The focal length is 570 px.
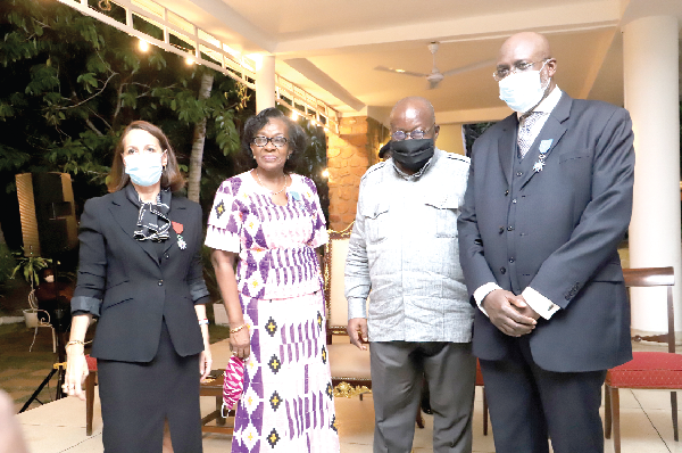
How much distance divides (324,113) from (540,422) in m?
8.51

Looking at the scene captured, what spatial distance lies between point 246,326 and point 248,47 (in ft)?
16.9

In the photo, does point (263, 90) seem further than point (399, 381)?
Yes

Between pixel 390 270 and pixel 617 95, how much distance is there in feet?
30.4

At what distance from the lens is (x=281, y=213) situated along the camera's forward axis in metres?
2.15

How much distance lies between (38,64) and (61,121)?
2.26 ft

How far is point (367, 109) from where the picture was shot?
35.0 feet

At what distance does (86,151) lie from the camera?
6.75 meters

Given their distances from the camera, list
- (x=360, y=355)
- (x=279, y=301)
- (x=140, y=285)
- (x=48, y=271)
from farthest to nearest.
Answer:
(x=48, y=271) > (x=360, y=355) > (x=279, y=301) > (x=140, y=285)

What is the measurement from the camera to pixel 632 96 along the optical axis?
5719 mm

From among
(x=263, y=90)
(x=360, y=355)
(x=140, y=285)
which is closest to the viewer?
(x=140, y=285)

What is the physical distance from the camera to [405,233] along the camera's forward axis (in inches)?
80.2

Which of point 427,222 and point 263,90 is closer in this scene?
point 427,222

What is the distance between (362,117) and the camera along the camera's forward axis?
10648 mm

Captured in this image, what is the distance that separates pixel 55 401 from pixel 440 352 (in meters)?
3.33

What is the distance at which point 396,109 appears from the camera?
206cm

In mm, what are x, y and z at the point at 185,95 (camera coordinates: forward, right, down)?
(7145, -1931, -1634)

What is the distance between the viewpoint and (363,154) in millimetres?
10438

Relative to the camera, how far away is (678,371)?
107 inches

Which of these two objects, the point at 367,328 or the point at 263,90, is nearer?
the point at 367,328

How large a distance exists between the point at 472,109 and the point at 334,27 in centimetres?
574

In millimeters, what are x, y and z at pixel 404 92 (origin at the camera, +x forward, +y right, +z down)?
(9688, 1065, -2254)

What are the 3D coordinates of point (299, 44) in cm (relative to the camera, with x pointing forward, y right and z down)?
(682, -49, -215)
